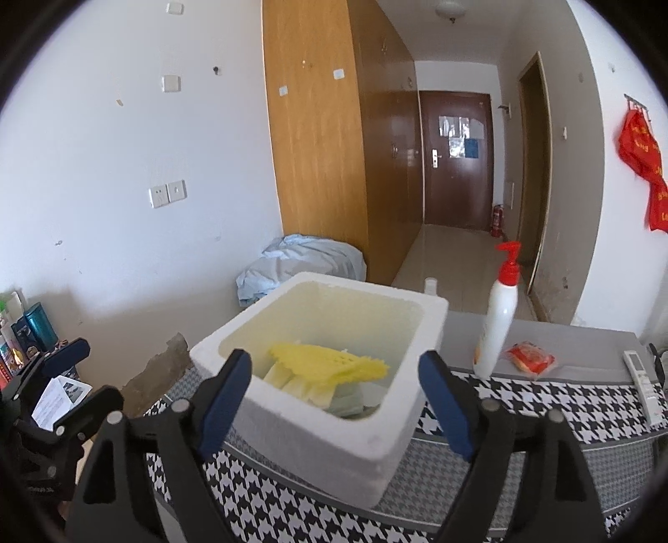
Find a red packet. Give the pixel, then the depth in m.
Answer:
(531, 358), 0.301 m

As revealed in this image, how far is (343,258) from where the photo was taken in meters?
1.353

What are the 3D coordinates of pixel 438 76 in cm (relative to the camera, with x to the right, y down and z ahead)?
(144.8, -289.7, 246.0)

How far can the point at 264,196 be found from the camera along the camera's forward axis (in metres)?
1.427

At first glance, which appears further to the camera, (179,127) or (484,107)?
(484,107)

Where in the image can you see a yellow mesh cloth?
[330, 366]

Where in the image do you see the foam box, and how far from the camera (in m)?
[376,451], 0.112 m

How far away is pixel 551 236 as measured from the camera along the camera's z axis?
1.326m

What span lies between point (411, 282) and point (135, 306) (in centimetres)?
197.8

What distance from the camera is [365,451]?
0.113 m

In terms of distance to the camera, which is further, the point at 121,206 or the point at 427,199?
the point at 427,199

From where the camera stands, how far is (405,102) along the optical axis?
200.6 centimetres

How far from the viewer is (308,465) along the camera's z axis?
16.9 cm

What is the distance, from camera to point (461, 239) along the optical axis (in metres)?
2.971

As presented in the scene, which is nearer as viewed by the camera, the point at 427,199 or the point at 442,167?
the point at 442,167

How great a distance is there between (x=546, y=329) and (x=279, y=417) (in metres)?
0.514

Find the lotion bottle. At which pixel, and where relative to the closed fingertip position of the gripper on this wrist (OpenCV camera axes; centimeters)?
[499,322], offset (20.9, 1.2, 14.6)

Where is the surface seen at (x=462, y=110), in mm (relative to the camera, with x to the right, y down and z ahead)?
(1755, -2389, 2576)

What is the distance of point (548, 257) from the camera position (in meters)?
1.374

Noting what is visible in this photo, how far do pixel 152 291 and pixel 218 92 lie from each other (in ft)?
3.377

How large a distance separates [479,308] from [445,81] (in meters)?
3.129
